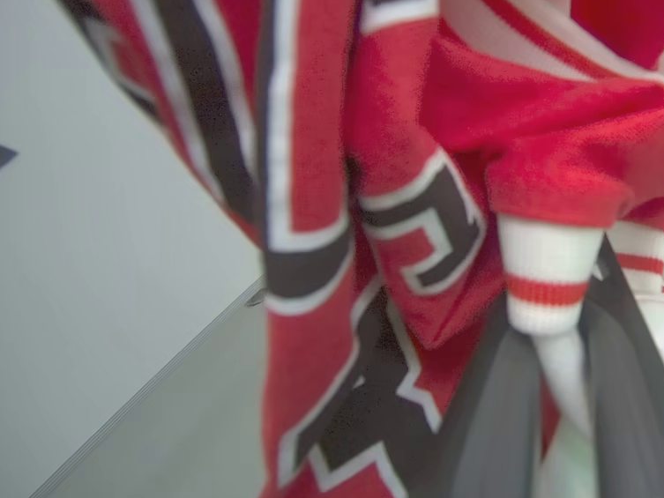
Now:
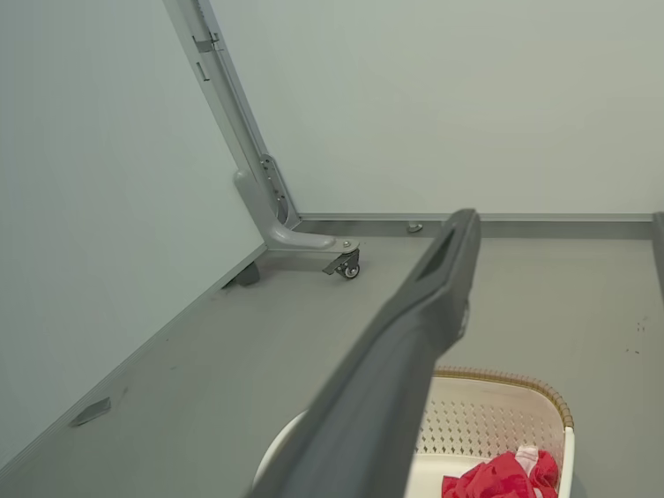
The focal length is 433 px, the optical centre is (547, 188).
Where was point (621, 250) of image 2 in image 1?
out of view
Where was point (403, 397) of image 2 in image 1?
on the gripper
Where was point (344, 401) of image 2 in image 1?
on the gripper
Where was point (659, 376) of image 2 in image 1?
out of view
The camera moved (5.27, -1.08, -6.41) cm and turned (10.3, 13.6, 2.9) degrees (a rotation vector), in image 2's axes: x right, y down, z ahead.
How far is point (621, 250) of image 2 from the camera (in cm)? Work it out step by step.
Match in image 1: out of view, so can't triangulate
Depth: about 91.9 cm
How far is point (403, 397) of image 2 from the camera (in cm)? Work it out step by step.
Match in image 1: it moves with the camera, so can't triangulate
Depth: about 6.8 cm
